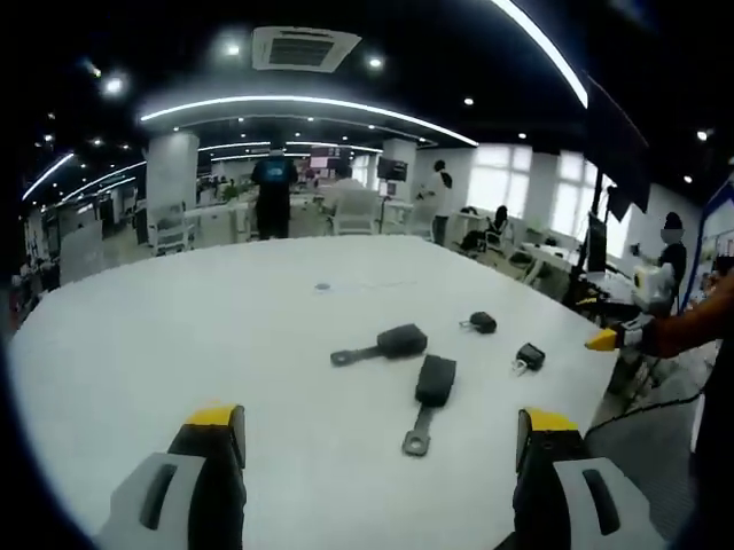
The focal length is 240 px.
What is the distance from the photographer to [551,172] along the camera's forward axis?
2.94m

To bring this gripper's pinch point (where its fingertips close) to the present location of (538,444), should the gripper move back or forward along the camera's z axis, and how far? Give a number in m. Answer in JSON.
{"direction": "back", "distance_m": 0.051}

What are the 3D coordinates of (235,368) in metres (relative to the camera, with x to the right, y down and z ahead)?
(-0.217, 0.110, 0.314)

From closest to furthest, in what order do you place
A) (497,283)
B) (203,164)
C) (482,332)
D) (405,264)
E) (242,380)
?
(242,380)
(482,332)
(497,283)
(405,264)
(203,164)

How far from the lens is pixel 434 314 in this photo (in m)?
0.51

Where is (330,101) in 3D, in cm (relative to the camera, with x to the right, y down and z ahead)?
(-79.9, -330.9, 308.6)

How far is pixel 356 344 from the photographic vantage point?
0.40m

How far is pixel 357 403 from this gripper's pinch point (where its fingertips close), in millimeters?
191

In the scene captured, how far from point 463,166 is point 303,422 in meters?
5.37

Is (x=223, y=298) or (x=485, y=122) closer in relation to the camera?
(x=223, y=298)

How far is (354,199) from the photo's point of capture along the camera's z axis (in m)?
2.35

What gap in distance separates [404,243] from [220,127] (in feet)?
16.63

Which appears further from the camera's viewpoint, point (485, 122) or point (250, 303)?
point (485, 122)

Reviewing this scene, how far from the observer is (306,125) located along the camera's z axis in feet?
13.87

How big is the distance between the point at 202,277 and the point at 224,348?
0.40m

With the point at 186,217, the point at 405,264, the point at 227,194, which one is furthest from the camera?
the point at 227,194

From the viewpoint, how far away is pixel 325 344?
15.63 inches

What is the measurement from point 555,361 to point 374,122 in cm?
537.9

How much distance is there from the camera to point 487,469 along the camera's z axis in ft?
0.65

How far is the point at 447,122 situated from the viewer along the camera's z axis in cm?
378.3

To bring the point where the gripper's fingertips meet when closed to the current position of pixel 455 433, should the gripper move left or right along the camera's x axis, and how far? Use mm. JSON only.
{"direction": "right", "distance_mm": 90}

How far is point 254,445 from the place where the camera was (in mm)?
208

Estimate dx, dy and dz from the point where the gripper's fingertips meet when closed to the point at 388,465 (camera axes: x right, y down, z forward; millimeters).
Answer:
(7, 120, 95)

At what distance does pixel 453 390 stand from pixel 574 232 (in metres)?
4.11

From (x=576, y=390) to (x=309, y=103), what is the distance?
16.192 ft

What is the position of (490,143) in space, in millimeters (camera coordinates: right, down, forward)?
(2197, -2986, 3700)
